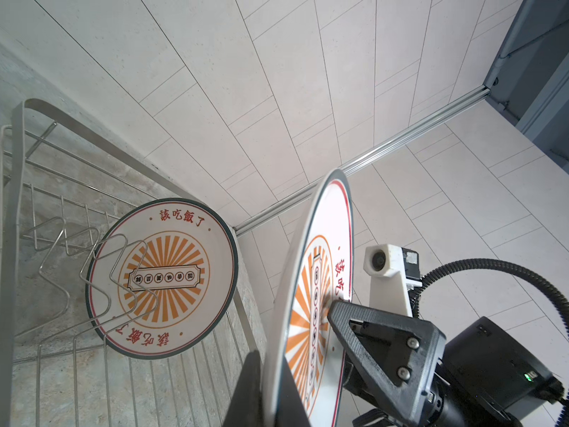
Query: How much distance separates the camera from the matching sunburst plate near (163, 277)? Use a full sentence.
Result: The distance from the camera to the matching sunburst plate near (163, 277) is 26 cm.
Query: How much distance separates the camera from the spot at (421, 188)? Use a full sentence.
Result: The distance from the camera to the spot at (421, 188) is 82 cm.
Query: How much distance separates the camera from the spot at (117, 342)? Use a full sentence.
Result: The distance from the camera to the spot at (117, 342) is 23 cm.
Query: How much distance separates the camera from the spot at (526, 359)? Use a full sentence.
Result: The distance from the camera to the spot at (526, 359) is 21 cm.
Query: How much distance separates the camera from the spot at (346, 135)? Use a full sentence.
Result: The distance from the camera to the spot at (346, 135) is 77 cm.
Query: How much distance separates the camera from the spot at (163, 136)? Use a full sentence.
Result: The distance from the camera to the spot at (163, 136) is 54 cm.
